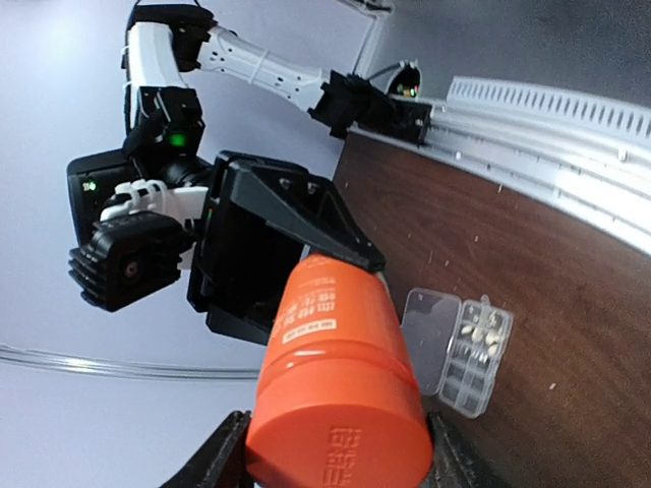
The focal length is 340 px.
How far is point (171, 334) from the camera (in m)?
0.818
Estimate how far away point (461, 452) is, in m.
0.068
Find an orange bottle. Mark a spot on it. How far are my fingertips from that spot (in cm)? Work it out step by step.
Where the fingertips would meet: at (338, 431), depth ≈ 9.3 cm
Orange bottle: at (338, 421), depth ≈ 7.1 cm
Forward = object depth − fingertip depth = 7.1 − 9.3 = -2.2 cm
Right of the fingertips ≈ 0.0 cm
Down from the fingertips ≈ -1.5 cm
Total distance = √(forward² + right² + down²) = √((-2.2)² + 0.0² + (-1.5)²) = 2.7 cm
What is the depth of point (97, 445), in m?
0.559
